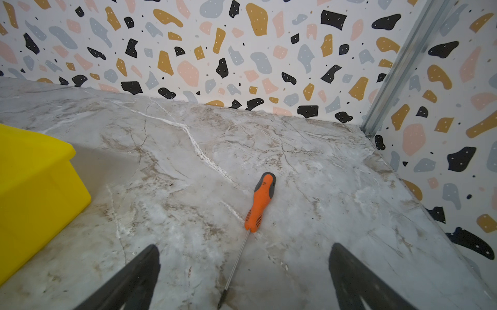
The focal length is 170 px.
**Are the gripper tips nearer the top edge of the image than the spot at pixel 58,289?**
Yes

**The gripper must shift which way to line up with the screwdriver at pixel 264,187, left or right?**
Right

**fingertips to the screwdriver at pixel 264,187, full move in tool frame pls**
2.4 cm right; 5.2 cm down; 12.4 cm forward

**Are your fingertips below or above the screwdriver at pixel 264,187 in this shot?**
Below

